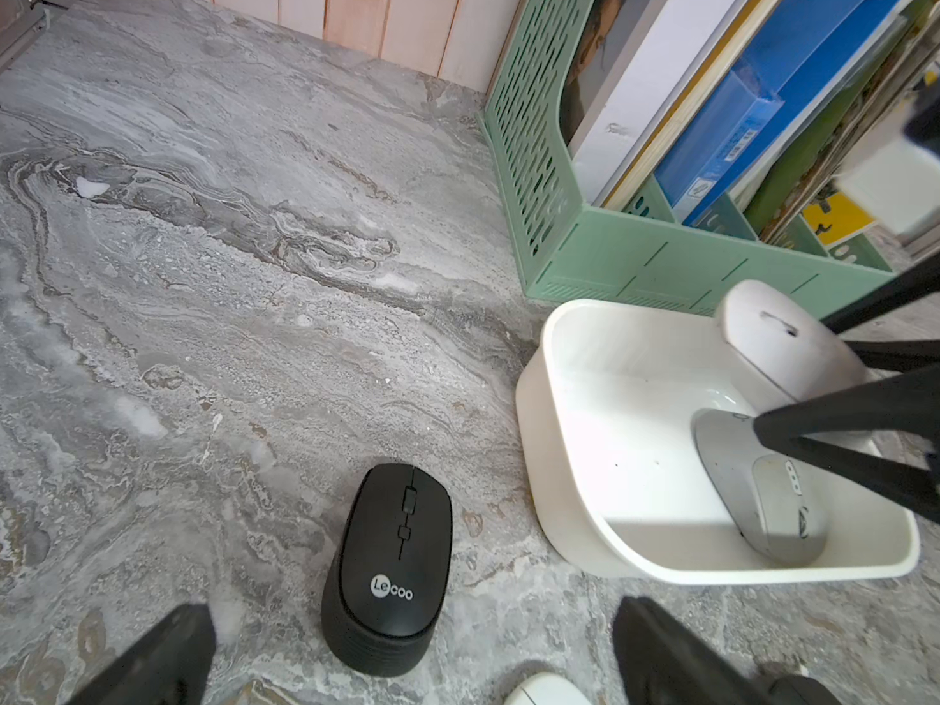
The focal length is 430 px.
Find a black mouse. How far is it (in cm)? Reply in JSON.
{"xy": [383, 593], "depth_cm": 19.7}
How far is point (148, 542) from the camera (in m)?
0.21
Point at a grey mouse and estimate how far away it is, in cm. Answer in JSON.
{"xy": [770, 492], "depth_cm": 28.2}
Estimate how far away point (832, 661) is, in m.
0.27
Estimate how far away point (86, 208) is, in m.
0.29
